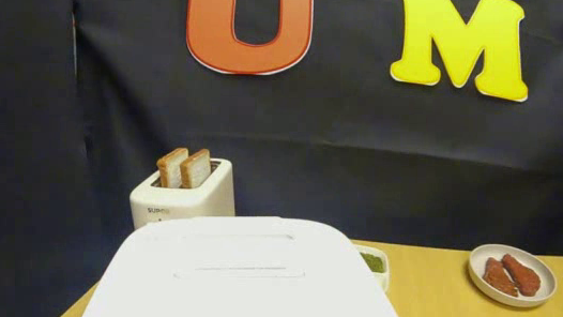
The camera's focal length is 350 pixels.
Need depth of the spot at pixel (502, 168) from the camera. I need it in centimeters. 66.9
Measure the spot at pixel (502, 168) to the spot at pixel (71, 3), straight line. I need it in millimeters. 1070
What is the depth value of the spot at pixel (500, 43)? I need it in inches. 24.5
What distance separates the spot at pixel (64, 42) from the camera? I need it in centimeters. 61.3
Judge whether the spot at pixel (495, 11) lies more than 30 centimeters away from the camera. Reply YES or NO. YES.
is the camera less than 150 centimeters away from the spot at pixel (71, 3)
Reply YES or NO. YES.
